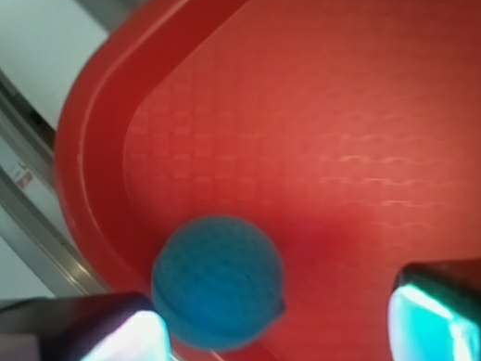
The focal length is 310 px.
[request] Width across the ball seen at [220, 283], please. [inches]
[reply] 1.4
